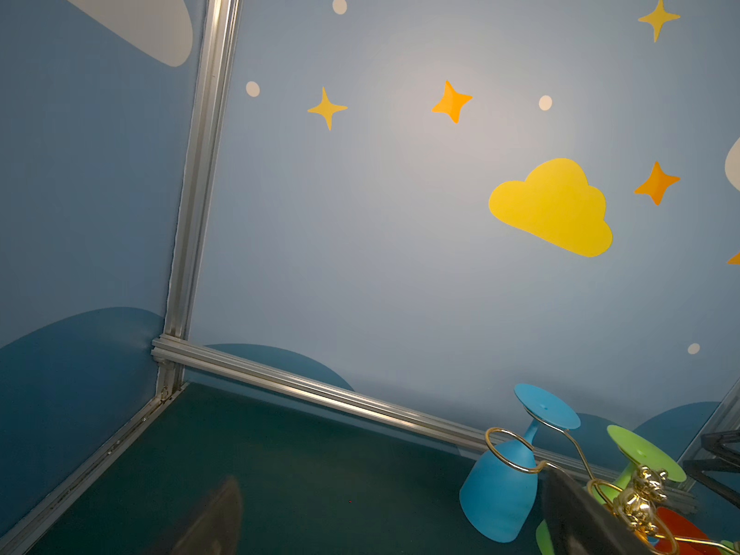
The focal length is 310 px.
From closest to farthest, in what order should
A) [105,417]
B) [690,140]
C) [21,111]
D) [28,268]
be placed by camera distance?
[21,111] < [28,268] < [105,417] < [690,140]

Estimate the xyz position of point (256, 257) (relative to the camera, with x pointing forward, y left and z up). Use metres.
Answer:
(0.582, 0.202, 0.030)

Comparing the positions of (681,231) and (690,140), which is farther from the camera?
(681,231)

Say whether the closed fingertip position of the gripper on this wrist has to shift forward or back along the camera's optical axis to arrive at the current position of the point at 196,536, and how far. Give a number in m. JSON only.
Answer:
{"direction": "back", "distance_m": 0.019}

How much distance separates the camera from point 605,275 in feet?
1.897

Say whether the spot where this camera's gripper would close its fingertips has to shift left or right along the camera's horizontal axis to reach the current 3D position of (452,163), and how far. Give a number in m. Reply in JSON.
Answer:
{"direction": "right", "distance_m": 0.137}

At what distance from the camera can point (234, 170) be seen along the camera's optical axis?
1.791 feet

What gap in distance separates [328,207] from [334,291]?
142 millimetres

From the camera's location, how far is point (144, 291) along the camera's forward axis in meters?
0.538

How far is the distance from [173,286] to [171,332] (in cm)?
8.5

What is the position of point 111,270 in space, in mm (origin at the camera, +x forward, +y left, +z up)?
(469, 363, 7)

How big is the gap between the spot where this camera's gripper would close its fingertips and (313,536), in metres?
0.428

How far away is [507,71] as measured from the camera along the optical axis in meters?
0.504

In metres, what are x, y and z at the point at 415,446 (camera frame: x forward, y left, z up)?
(0.621, -0.097, -0.333)

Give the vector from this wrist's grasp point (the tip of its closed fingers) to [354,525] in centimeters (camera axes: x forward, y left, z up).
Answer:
(34.7, 2.8, -28.4)

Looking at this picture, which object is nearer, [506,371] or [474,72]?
[474,72]

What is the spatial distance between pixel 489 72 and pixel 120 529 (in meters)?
0.757

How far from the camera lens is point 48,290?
15.19 inches

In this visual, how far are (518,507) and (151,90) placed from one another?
26.42 inches

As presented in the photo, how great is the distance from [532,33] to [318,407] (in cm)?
70.6

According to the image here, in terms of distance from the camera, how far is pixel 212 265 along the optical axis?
58.6 cm

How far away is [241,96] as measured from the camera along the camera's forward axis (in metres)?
0.520

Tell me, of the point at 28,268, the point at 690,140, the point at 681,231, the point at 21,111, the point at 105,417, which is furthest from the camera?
the point at 681,231

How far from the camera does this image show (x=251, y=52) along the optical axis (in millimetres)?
506

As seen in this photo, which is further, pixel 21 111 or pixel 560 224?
pixel 560 224

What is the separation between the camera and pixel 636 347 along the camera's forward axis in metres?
0.613

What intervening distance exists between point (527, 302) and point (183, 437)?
2.098 ft
